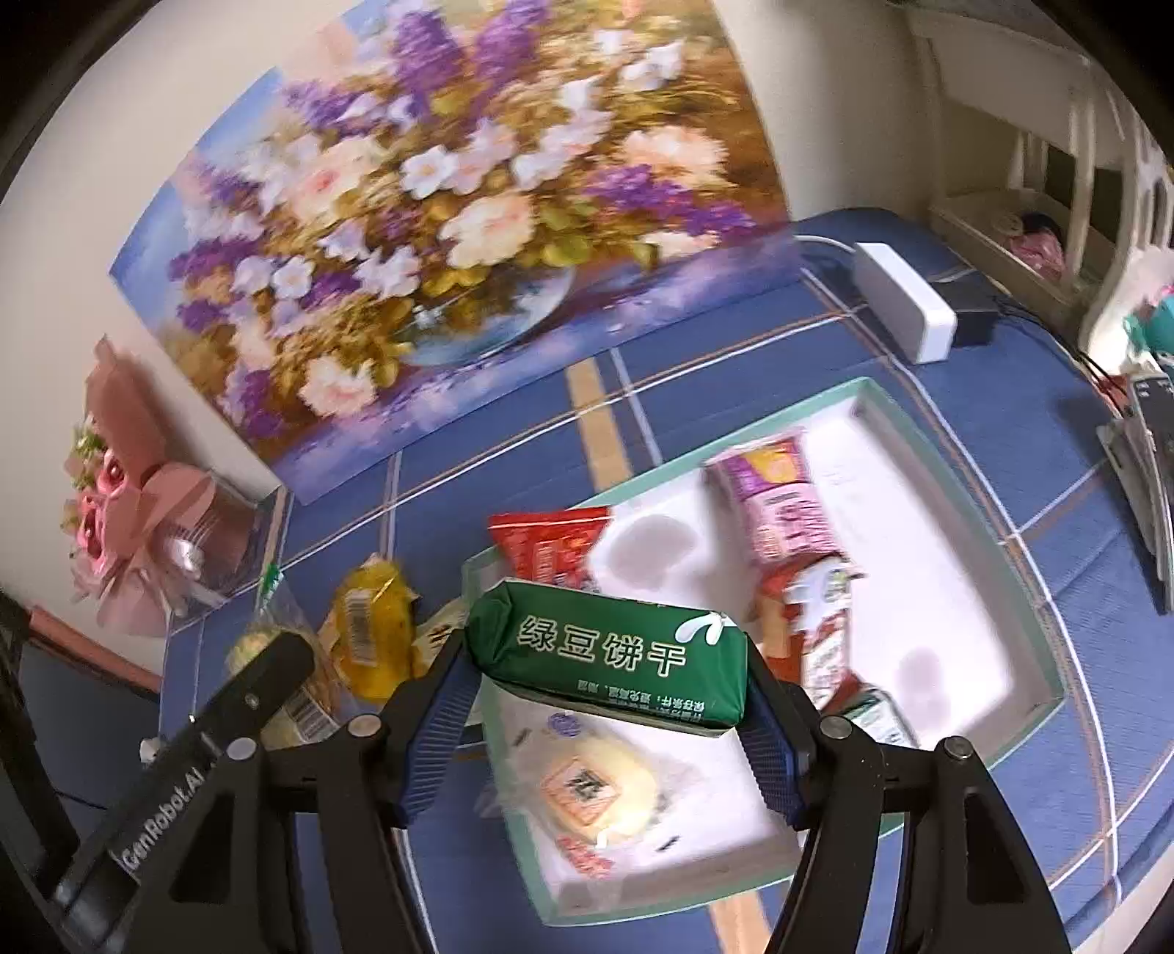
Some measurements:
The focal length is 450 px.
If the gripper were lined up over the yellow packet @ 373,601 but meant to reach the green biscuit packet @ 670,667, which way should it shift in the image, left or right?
right

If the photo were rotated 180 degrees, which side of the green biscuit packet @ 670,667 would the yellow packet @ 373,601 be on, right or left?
right

